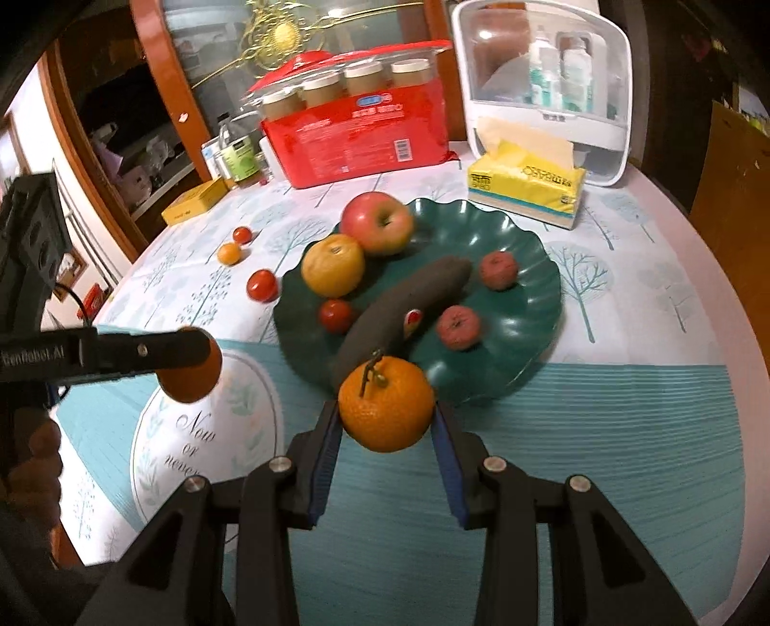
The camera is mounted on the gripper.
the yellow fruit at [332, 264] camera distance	23 cm
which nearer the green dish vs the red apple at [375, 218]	the green dish
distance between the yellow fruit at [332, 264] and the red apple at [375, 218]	6 cm
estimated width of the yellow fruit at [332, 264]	5 cm
